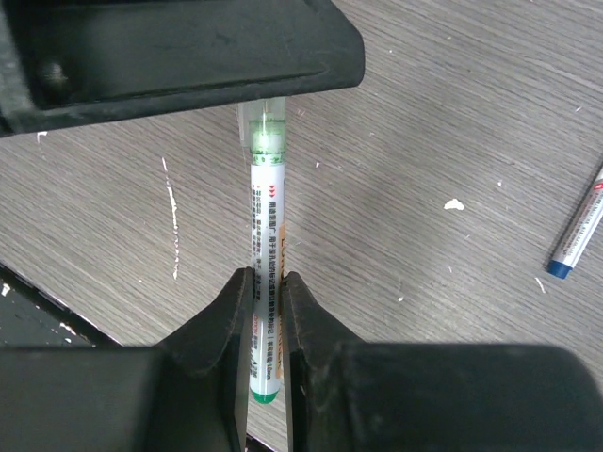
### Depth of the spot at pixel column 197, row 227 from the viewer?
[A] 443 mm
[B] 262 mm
B

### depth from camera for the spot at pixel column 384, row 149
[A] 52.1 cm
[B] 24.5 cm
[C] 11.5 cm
B

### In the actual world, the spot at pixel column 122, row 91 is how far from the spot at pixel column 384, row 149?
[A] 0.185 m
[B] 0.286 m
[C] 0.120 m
A

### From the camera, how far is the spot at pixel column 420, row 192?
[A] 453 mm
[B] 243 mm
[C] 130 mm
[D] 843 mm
B

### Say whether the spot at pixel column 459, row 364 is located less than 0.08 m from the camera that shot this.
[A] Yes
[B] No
A

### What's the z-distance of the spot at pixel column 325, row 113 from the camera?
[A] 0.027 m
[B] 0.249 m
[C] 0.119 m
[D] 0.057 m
B

